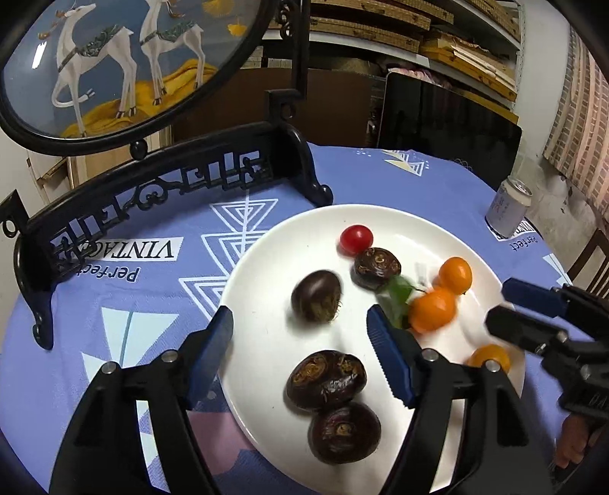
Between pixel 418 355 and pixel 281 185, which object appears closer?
pixel 418 355

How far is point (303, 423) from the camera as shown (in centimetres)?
11.3

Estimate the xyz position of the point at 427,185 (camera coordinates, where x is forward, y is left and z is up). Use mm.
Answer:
(357, -220, 110)

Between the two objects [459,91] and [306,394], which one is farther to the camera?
[459,91]

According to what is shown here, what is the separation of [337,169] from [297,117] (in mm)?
647

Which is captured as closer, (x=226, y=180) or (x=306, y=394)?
(x=306, y=394)

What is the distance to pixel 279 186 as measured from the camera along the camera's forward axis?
319mm

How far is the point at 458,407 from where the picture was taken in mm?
117

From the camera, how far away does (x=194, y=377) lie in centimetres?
6.6

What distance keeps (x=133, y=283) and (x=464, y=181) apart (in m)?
0.589

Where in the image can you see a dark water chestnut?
(317, 296)

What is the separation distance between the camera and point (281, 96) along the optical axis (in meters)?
0.230

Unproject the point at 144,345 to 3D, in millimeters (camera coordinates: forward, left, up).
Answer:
(145, 126, -78)

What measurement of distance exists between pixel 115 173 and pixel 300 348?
0.752 feet

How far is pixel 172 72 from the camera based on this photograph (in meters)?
0.143

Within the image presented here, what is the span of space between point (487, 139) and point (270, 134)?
1.221 meters

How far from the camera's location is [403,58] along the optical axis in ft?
2.352

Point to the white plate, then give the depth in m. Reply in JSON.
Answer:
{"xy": [263, 267], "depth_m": 0.181}

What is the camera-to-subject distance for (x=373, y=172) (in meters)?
0.368
